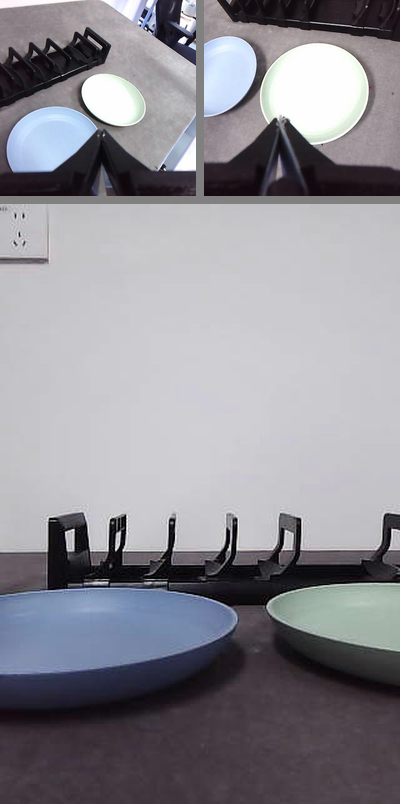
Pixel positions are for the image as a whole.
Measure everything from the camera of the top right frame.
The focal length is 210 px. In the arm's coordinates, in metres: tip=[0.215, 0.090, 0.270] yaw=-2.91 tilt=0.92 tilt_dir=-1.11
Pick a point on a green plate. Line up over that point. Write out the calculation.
Green plate: pixel (315, 90)
Going straight down, the gripper lands at: (325, 172)
Error right in the picture ≈ -0.004 m
Error up in the picture ≈ 0.147 m
Picture right, in the arm's axes = (cos(yaw), sin(yaw)) = (cos(-2.91), sin(-2.91)) = (-0.973, -0.230)
Picture up, in the arm's axes = (-sin(yaw), cos(yaw)) = (0.230, -0.973)
Move = error right · picture right + error up · picture up = -0.004 · (-0.973, -0.230) + 0.147 · (0.230, -0.973) = (0.038, -0.142) m
Goal = tip + move = (0.215, 0.090) + (0.038, -0.142) = (0.253, -0.052) m
Length of the move = √(0.038² + (-0.142)²) = 0.147 m
Lined up before the move (within 0.02 m)? 0.147 ≥ 0.02, so no
